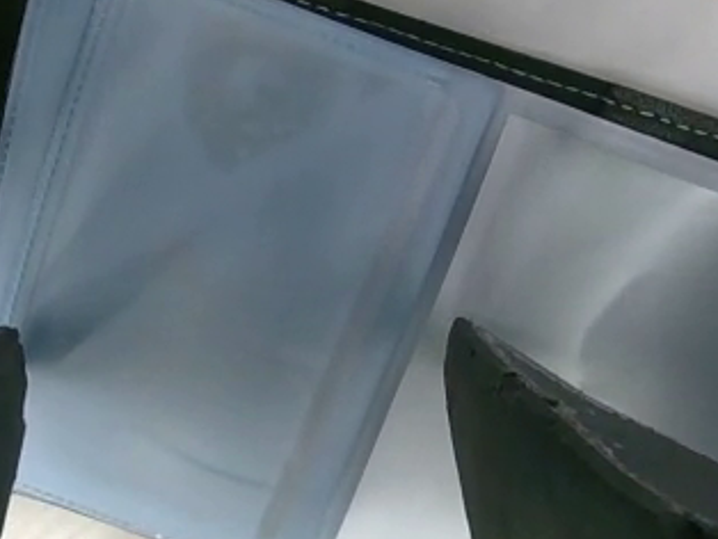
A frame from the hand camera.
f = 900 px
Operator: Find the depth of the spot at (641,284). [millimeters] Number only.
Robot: 157
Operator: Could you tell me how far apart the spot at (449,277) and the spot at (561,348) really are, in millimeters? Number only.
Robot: 23
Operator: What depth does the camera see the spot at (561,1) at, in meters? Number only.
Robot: 0.146
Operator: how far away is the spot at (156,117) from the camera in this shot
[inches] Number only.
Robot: 5.6
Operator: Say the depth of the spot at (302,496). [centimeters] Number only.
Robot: 16.6
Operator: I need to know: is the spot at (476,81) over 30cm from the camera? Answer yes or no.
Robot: No.
